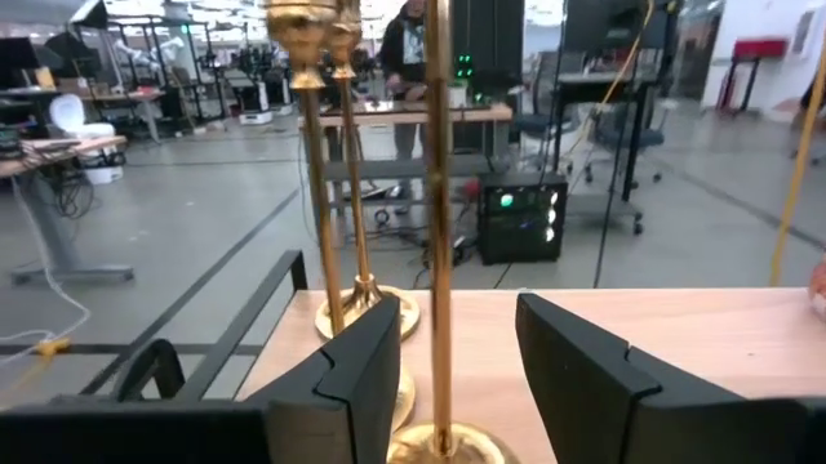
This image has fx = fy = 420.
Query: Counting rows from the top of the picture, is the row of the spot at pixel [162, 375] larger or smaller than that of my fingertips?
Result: Larger
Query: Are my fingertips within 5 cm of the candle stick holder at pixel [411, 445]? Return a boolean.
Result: False
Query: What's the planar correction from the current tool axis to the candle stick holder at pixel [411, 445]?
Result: Left 1.3 cm; down 8.8 cm
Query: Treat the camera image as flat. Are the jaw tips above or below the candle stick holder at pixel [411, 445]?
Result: Above
